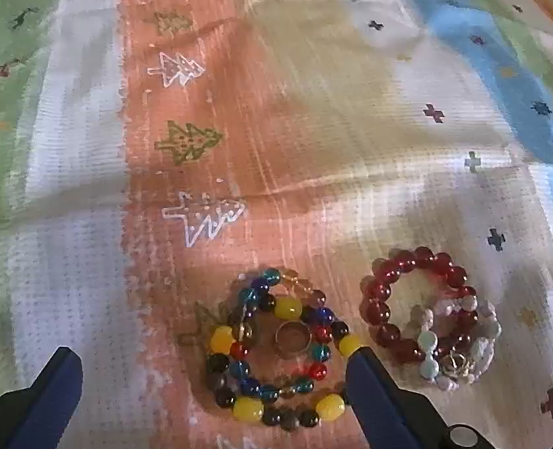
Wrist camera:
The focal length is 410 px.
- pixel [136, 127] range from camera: 0.249 metres
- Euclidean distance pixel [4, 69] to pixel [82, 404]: 0.272 metres
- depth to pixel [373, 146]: 0.259 metres
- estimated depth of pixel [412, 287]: 0.226 metres
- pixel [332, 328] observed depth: 0.205 metres
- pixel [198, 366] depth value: 0.183 metres
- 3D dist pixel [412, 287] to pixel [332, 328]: 0.057 metres
